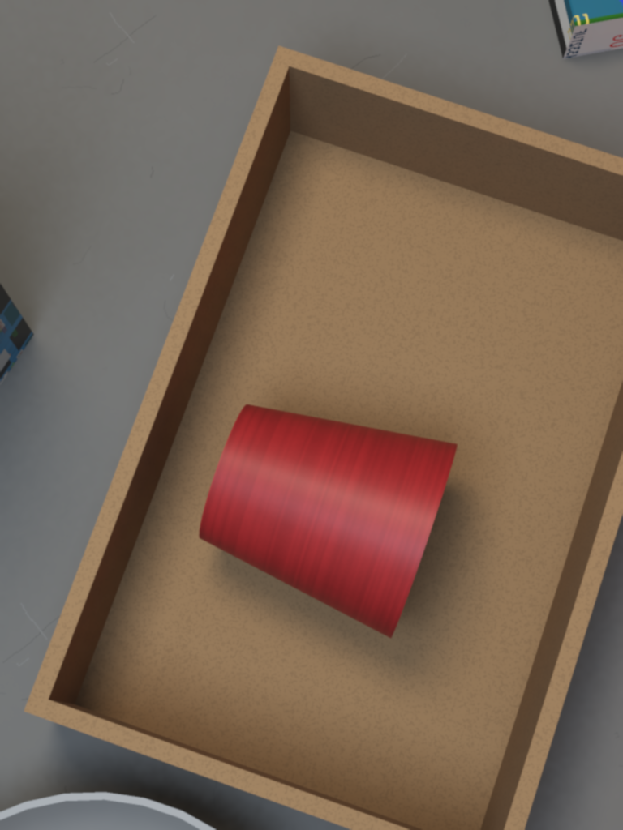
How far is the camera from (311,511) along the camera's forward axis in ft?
2.04

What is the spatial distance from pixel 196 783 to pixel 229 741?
0.91 inches

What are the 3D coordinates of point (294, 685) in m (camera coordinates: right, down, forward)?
(-0.008, 0.119, 0.685)

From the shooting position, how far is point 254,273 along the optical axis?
72.5 cm

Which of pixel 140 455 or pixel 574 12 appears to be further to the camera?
pixel 574 12

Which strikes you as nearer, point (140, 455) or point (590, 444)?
point (140, 455)

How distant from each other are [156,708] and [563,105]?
1.123ft

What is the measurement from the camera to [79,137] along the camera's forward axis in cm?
74.2

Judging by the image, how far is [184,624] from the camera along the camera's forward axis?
2.265ft

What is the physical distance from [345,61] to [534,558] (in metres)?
0.26

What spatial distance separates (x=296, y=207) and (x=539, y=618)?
22.1 cm

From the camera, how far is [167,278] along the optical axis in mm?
727

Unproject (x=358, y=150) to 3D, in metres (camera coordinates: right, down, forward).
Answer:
(0.022, -0.125, 0.734)

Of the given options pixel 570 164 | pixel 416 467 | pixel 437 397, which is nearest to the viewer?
pixel 416 467

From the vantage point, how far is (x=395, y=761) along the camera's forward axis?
0.68 m

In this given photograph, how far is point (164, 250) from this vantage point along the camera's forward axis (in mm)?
730

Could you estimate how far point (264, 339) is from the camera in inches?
28.27
